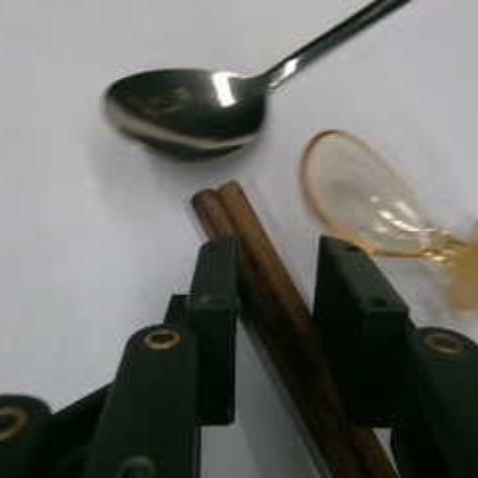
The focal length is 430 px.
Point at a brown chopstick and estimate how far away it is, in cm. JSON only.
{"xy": [351, 451], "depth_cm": 8.2}
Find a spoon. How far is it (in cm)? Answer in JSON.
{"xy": [365, 204], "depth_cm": 12.3}
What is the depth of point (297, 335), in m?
0.090
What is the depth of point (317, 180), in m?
0.125
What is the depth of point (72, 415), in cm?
6.1
